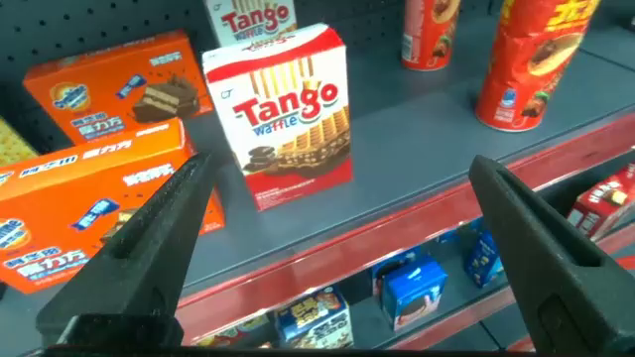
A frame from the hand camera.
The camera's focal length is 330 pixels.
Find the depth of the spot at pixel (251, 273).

Around 26.8 centimetres.

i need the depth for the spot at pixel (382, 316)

About 64.7 centimetres.

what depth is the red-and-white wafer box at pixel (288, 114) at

Its depth is about 24.6 centimetres.

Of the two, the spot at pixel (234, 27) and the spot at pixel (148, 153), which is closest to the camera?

That's the spot at pixel (148, 153).

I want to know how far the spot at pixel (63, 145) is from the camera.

Looks like 44.1 centimetres.

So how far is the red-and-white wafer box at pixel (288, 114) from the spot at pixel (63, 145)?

37.8 centimetres

